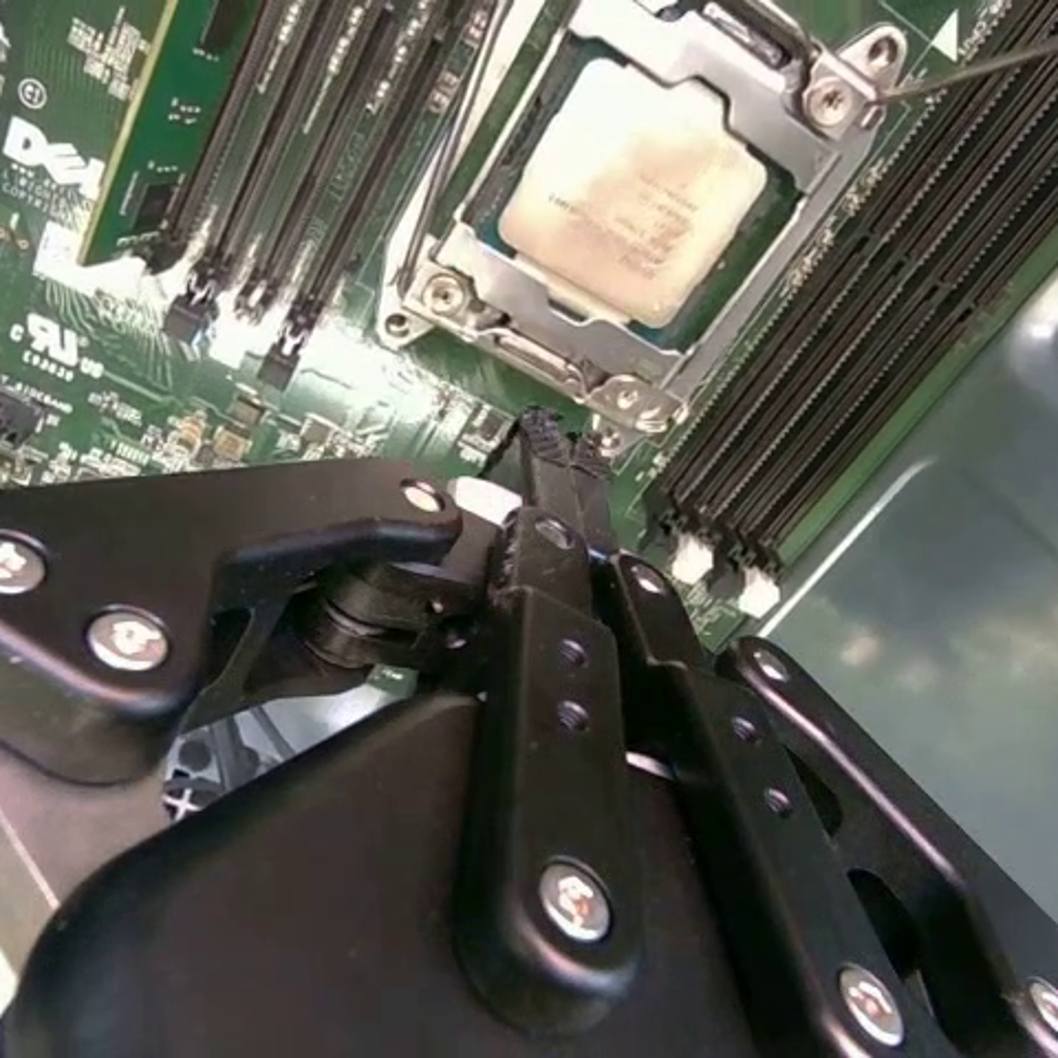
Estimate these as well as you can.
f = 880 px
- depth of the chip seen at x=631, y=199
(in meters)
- 0.17 m.
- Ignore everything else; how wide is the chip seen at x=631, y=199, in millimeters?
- 43 mm.
